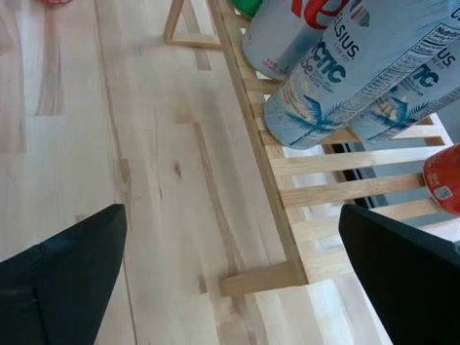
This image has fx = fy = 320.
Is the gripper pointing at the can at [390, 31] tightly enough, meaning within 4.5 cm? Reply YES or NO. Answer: NO
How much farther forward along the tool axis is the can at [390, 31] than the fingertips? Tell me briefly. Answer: 7.9 cm or so.
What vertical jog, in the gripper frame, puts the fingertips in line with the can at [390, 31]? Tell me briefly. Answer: You'd move 6.4 cm up.
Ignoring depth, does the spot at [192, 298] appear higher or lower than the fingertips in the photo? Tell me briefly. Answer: In the photo, the spot at [192, 298] appears lower than the fingertips.
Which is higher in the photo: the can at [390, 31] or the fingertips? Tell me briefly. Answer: The can at [390, 31] is higher in the photo.
